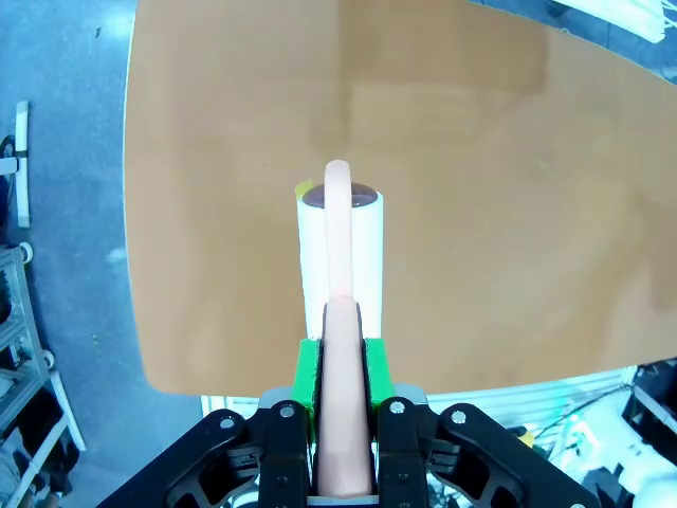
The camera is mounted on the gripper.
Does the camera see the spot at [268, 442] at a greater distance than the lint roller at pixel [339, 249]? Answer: no
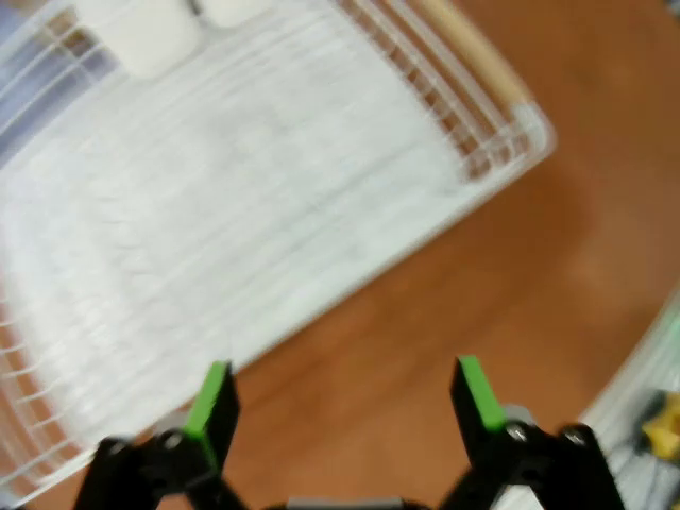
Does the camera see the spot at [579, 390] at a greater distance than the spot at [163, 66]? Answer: yes
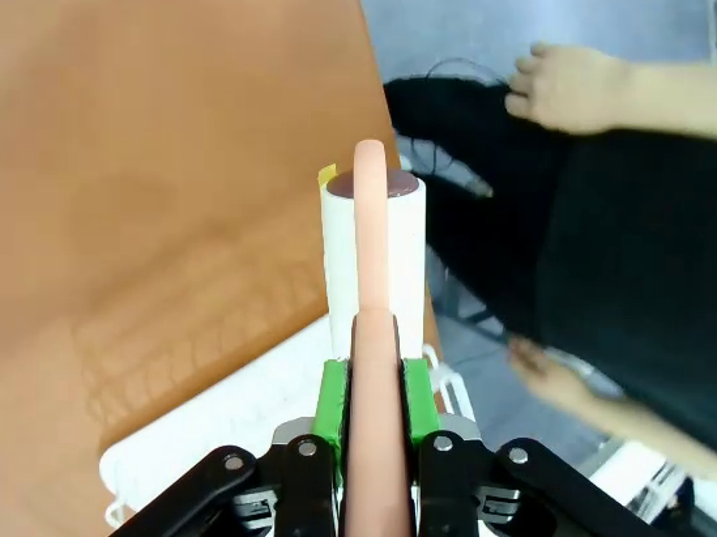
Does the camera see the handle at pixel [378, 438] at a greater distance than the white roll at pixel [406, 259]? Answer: no
